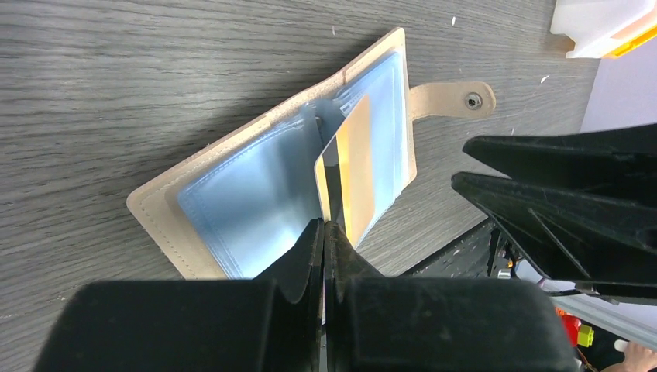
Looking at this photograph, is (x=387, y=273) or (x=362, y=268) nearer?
(x=362, y=268)

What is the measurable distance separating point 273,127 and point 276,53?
0.03 metres

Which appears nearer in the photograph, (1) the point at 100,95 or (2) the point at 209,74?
(1) the point at 100,95

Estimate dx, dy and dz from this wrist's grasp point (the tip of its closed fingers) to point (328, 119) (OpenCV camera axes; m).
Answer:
(0.003, -0.049, 0.003)

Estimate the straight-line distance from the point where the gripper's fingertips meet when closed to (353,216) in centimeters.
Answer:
3.0

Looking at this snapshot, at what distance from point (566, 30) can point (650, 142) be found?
0.27 m

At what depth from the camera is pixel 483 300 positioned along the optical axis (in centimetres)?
3.3

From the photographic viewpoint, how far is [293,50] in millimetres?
147

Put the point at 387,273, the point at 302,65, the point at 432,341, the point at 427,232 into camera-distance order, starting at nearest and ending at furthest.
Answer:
1. the point at 432,341
2. the point at 302,65
3. the point at 387,273
4. the point at 427,232

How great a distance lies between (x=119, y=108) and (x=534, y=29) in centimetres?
37.8

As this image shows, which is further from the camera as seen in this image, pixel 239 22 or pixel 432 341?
pixel 239 22

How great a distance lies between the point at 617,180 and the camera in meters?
0.16

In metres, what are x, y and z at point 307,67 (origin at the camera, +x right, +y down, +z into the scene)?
(-0.010, -0.055, 0.155)

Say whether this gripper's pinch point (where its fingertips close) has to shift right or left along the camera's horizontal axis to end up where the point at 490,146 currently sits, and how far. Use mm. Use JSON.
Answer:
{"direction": "right", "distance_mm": 89}

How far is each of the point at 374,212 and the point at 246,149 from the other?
9.4 centimetres

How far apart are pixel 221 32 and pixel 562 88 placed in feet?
1.61

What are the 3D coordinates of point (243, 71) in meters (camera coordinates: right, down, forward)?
(-0.034, -0.046, 0.134)

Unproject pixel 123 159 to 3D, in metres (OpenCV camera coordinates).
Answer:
(-0.070, -0.009, 0.113)

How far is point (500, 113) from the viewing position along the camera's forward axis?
32.7 cm

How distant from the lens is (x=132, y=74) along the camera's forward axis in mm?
108

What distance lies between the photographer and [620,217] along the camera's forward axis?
0.439 feet

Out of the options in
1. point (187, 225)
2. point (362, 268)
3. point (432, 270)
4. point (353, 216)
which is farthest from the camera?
point (432, 270)

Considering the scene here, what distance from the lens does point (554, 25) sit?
35.3cm

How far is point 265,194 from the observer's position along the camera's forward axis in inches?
5.30

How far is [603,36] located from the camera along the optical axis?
12.75 inches

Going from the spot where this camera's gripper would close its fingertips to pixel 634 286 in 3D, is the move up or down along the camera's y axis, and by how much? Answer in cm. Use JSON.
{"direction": "down", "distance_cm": 3.0}

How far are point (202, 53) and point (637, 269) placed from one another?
0.20 m
